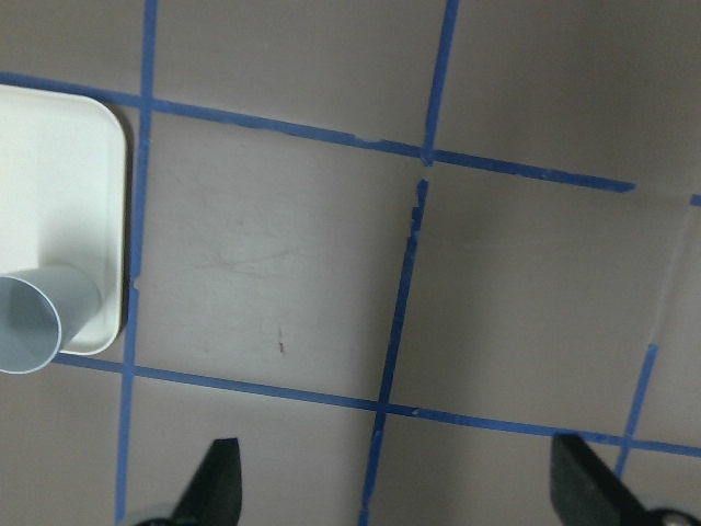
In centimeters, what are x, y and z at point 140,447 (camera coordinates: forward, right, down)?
(49.3, -20.7, 17.7)

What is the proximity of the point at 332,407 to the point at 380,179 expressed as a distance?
0.220 meters

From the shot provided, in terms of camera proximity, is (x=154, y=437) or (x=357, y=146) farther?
(x=154, y=437)

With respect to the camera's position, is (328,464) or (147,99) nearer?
(147,99)

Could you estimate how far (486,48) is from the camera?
418 millimetres

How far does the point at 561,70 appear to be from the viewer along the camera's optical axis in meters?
0.423

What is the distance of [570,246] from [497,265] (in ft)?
0.218

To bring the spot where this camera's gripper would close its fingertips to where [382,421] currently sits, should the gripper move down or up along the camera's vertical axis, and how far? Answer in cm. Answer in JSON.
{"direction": "down", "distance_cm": 9.3}

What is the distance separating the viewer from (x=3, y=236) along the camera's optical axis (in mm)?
445

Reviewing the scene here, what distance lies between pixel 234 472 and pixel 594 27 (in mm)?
439

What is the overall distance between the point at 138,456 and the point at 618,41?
0.573 m

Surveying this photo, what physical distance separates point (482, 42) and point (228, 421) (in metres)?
0.409

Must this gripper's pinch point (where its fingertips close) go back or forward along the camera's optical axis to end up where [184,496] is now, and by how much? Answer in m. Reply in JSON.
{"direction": "back", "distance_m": 0.044}

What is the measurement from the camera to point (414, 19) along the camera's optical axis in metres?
0.412

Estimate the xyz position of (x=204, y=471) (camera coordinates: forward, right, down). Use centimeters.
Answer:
(12.6, -3.7, 5.1)

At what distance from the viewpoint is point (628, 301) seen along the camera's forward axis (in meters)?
0.467

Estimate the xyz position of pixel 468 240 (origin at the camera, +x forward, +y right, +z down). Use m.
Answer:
(0.453, 0.102, -0.022)

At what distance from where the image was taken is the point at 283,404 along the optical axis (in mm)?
485

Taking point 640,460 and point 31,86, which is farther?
point 640,460

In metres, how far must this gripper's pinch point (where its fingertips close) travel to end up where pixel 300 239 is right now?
0.307

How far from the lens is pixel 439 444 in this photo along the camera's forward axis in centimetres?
49.5

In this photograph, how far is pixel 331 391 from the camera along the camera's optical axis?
48.3 cm

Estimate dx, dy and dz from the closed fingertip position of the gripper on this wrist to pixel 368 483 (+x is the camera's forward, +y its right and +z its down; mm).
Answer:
(344, 3, 160)

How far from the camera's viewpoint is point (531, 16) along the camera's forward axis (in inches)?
16.28

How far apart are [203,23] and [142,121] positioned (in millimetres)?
94
